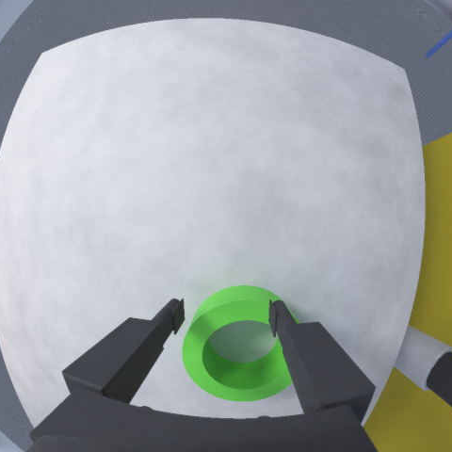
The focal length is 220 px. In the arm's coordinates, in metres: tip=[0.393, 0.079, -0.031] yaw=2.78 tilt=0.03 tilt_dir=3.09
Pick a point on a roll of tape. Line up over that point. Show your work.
Roll of tape: at (223, 370)
Where the gripper would land: (226, 310)
Gap right in the image ≈ -0.005 m
Gap up in the image ≈ -0.079 m
Image right, in the arm's axes = (cos(yaw), sin(yaw)) = (cos(2.78), sin(2.78)) = (-0.935, 0.354)
Image up, in the arm's axes = (-sin(yaw), cos(yaw)) = (-0.354, -0.935)
Move = gap right · image right + gap up · image up = -0.005 · (-0.935, 0.354) + (-0.079) · (-0.354, -0.935) = (0.033, 0.072) m
New position = tip + move = (0.393, 0.079) + (0.033, 0.072) = (0.426, 0.151) m
Distance to move = √(0.033² + 0.072²) = 0.079 m
Lined up before the move (within 0.02 m)? 0.079 ≥ 0.02, so no
